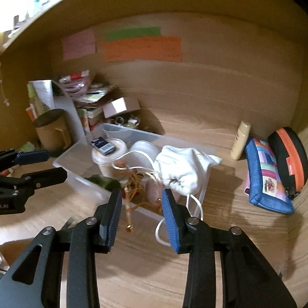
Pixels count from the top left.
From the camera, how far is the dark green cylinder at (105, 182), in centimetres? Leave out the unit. 22.0
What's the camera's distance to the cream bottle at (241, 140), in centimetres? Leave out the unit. 29.8
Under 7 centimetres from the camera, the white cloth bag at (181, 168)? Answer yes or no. no
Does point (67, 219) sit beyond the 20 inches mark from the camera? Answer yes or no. no
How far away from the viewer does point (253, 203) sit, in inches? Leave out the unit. 8.0
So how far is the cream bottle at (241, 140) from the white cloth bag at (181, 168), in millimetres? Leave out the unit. 215
